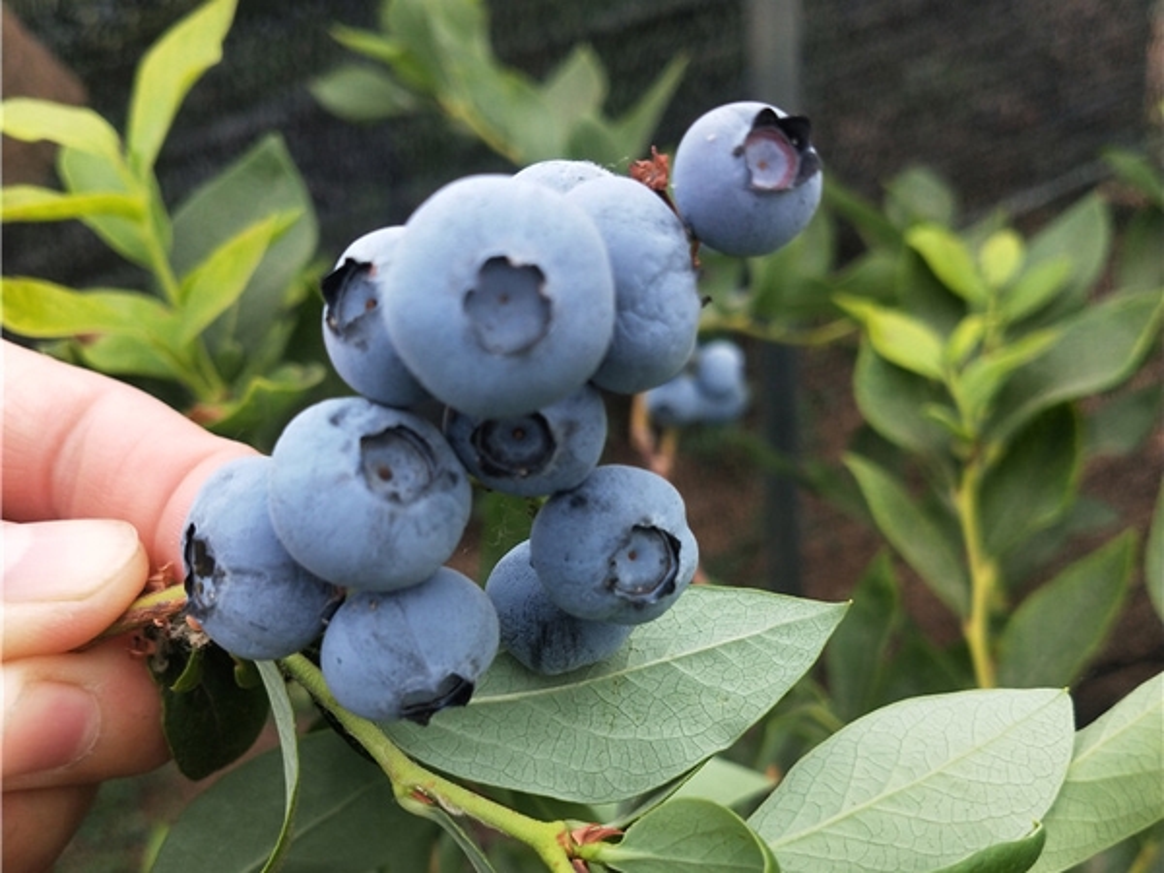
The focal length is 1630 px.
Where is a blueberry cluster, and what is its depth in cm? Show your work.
Location: (497, 418)
Edges: (282, 656), (759, 109)
Size in pixels = sqrt((759 - 282)**2 + (656 - 109)**2) = 726 px
Physical size ~ 6.2 cm
Distance = focal length * physical size / size in pixels = 1630 * 6.2 / 726 = 13.9 cm
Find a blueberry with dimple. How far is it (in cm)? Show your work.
Location: (499, 295)
Edges: (478, 175), (520, 414)
Size in pixels = sqrt((520 - 478)**2 + (414 - 175)**2) = 243 px
Physical size ~ 1.9 cm
Distance = focal length * physical size / size in pixels = 1630 * 1.9 / 243 = 12.7 cm
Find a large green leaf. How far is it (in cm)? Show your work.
Location: (631, 699)
Edges: (433, 765), (840, 617)
Size in pixels = sqrt((840 - 433)**2 + (765 - 617)**2) = 433 px
Physical size ~ 4.4 cm
Distance = focal length * physical size / size in pixels = 1630 * 4.4 / 433 = 16.6 cm
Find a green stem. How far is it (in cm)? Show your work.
Location: (978, 575)
Edges: (970, 460), (986, 687)
Size in pixels = sqrt((986 - 970)**2 + (687 - 460)**2) = 228 px
Physical size ~ 3.8 cm
Distance = focal length * physical size / size in pixels = 1630 * 3.8 / 228 = 27.2 cm
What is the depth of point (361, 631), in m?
0.142
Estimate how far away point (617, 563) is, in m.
0.143
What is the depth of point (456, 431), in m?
0.141
